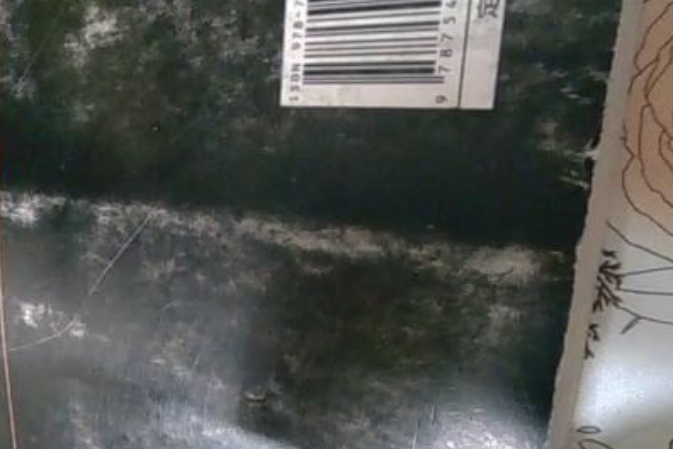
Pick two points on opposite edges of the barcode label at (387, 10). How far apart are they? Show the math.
Physical size ≈ 2.9 cm
Endpoints: (285, 10), (504, 12)
Apparent size = √((504 − 285)² + (12 − 10)²) = 219 px
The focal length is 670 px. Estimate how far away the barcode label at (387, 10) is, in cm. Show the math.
Depth = focal length × physical size ÷ apparent size = 670 × 2.9 ÷ 219 = 8.9 cm
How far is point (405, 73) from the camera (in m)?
0.087
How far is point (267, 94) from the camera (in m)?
0.097
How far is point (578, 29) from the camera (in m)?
0.076
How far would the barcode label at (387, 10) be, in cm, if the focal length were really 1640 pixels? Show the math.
Depth = focal length × physical size ÷ apparent size = 1640 × 2.9 ÷ 219 = 21.7 cm
